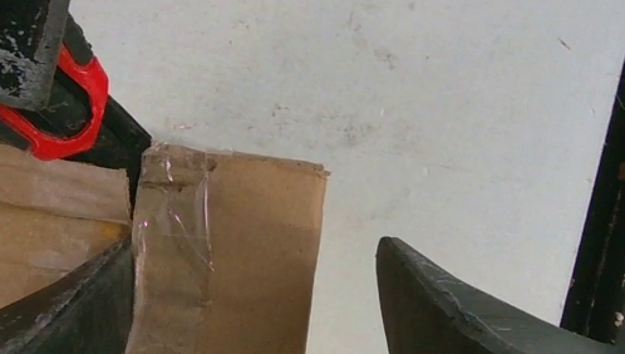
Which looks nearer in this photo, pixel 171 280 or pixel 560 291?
pixel 171 280

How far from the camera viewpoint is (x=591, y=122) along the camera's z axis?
246mm

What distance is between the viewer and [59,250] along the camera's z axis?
138 millimetres

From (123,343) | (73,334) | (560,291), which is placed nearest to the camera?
(73,334)

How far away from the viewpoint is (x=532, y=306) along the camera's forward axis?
0.799 ft

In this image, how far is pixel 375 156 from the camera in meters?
0.25

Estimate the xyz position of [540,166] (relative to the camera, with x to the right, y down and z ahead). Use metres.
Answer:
(0.100, -0.005, 0.247)

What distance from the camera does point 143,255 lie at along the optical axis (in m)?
0.14

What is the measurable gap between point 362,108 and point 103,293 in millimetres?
170

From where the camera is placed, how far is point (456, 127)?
251mm

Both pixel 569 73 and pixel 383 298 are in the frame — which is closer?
pixel 383 298

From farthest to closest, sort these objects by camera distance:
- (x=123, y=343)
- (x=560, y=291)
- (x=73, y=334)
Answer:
(x=560, y=291), (x=123, y=343), (x=73, y=334)

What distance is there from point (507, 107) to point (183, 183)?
16.6cm

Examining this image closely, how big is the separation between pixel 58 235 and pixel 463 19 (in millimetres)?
199

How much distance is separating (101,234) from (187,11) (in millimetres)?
161

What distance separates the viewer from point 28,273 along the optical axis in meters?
0.14

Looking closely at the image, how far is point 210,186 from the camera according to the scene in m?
0.14

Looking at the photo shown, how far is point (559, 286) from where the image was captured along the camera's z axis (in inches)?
9.57

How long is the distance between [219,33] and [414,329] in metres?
0.20

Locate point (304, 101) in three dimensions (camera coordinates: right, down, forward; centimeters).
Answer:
(-0.5, -3.6, 25.8)

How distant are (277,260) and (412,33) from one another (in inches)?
6.17

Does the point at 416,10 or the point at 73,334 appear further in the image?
the point at 416,10

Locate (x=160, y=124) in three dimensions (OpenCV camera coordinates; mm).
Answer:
(-77, -26, 265)
